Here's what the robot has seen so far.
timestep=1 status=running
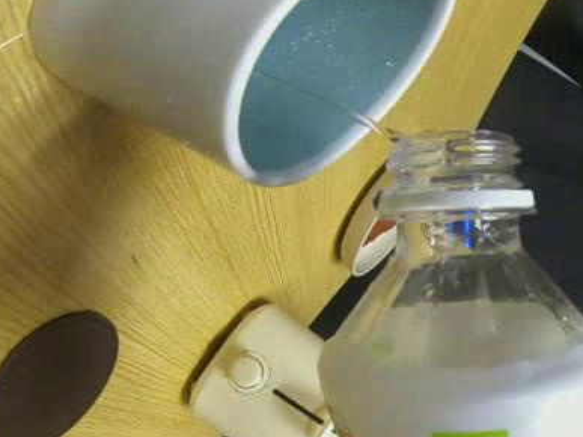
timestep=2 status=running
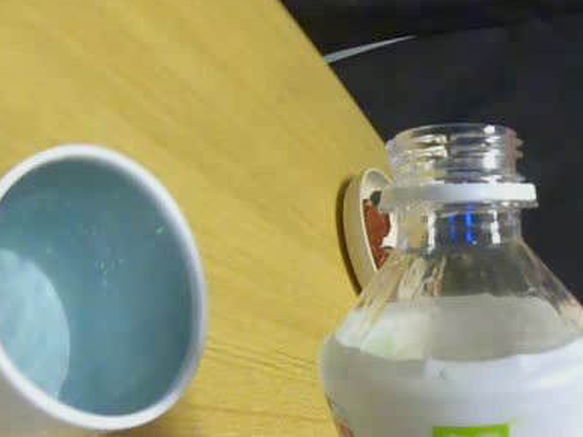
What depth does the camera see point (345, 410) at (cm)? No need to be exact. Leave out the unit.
8
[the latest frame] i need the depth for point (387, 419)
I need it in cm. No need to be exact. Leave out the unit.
7
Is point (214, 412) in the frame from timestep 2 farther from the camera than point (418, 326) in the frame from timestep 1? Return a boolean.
true
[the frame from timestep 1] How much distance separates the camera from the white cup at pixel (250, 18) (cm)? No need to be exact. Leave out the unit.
6
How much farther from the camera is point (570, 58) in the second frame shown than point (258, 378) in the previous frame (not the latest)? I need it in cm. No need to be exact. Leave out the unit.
44
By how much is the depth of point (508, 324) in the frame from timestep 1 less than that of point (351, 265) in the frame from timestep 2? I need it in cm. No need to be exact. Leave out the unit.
42
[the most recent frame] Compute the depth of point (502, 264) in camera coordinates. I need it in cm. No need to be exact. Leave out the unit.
8
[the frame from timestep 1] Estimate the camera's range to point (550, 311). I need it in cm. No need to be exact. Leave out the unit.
8
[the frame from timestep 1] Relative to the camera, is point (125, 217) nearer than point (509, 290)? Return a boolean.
false
